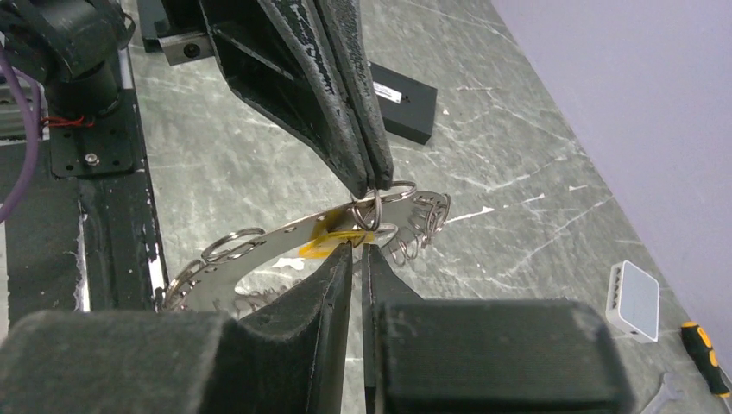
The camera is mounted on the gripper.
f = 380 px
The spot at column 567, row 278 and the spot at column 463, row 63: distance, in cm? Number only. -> 41.3
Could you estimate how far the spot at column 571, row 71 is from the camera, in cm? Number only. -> 69.8
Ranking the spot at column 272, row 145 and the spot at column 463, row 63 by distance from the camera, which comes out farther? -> spot at column 463, row 63
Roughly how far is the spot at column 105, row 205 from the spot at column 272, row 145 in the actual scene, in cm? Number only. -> 19.1
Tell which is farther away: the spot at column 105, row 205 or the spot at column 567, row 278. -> spot at column 567, row 278
